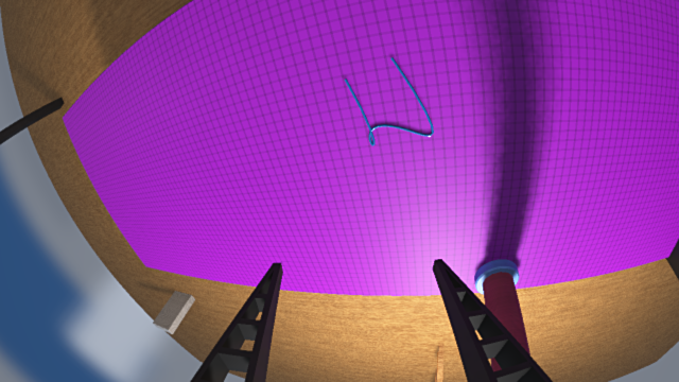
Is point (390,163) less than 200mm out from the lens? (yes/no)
no
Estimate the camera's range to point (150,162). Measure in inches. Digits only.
20.1
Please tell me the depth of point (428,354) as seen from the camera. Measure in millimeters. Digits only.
1906
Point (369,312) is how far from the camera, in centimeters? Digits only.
168.8
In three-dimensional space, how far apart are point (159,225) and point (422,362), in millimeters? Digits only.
2328
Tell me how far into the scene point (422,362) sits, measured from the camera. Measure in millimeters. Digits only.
2008
